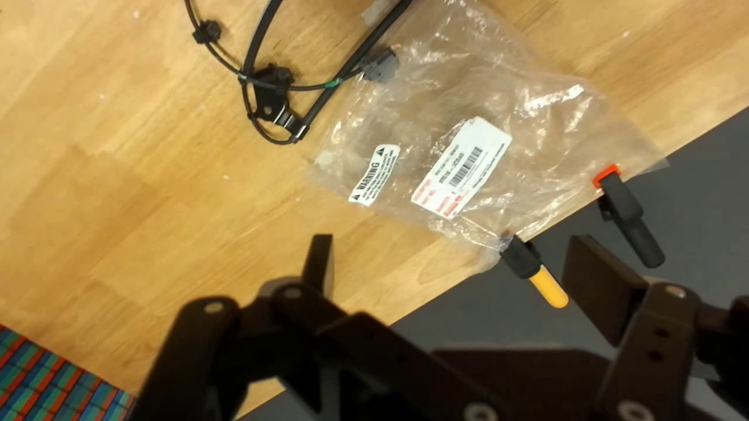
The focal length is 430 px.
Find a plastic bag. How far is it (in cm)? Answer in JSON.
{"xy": [474, 97], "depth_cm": 39.5}
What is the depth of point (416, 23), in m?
0.372
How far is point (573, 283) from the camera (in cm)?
15.5
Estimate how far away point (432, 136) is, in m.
0.416
